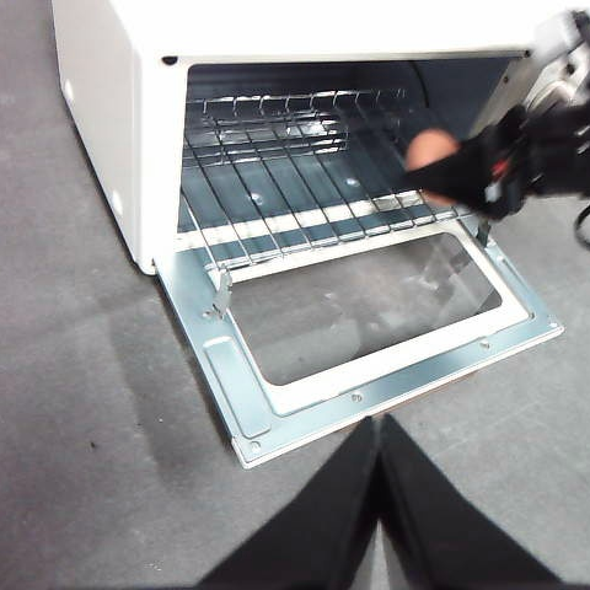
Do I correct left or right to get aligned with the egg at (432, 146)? right
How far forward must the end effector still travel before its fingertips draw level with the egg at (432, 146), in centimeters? 33
